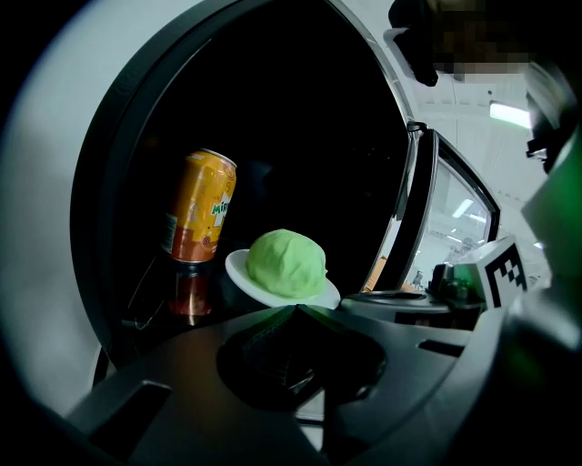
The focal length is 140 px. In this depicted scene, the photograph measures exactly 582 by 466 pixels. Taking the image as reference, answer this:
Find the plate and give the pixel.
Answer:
(245, 273)

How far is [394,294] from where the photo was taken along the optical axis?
14.6cm

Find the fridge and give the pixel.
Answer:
(115, 192)

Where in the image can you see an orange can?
[197,207]

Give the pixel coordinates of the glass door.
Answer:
(427, 209)

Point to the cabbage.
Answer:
(286, 264)
